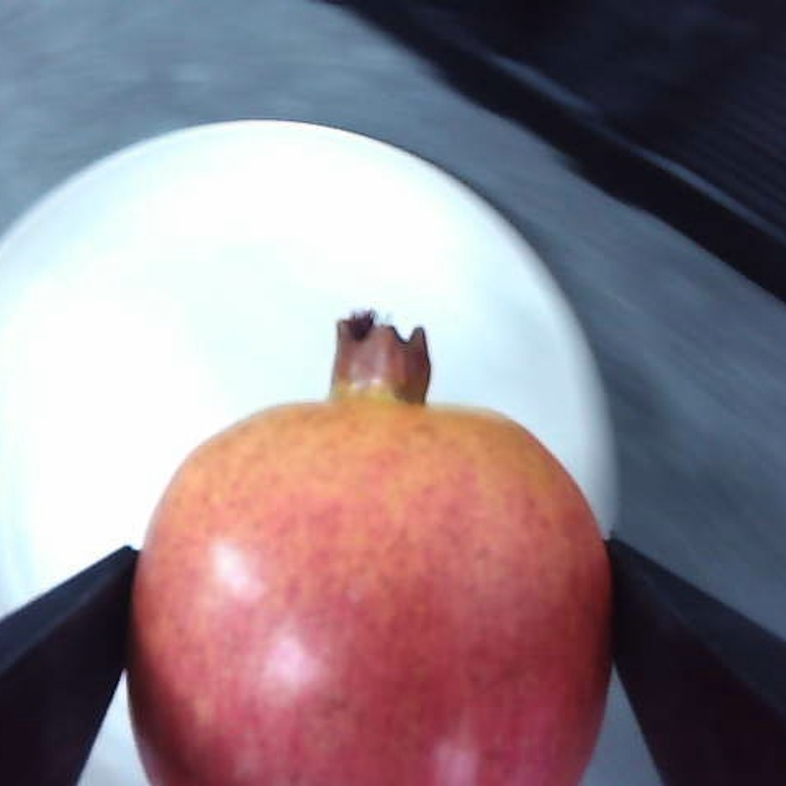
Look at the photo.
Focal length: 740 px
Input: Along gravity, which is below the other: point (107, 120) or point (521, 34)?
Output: point (107, 120)
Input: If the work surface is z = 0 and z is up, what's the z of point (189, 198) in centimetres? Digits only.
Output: 1.5
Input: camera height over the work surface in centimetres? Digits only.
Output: 22.1
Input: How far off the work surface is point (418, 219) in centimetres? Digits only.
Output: 2.0
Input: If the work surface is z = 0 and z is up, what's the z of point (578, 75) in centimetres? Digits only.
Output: 1.7
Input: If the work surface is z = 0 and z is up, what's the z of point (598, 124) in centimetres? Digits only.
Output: 2.4
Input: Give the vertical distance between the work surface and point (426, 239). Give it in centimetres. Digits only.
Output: 1.7
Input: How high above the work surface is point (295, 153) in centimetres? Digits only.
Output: 2.3
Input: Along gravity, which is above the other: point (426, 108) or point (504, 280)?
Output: point (504, 280)
